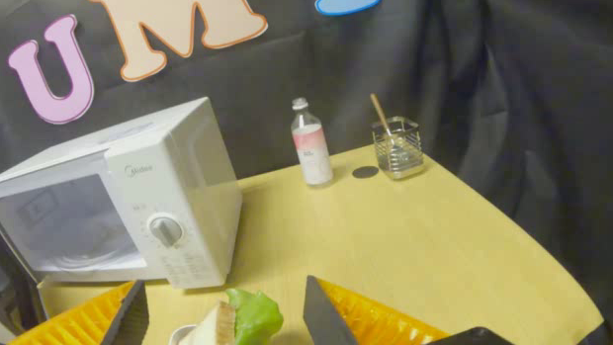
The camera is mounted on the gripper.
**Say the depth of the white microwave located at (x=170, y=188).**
about 32.7 cm

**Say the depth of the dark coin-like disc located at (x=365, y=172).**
about 64.8 cm

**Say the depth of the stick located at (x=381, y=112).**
about 62.0 cm

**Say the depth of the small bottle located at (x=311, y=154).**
about 60.6 cm

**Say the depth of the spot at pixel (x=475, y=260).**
about 34.2 cm

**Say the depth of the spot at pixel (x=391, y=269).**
about 37.3 cm

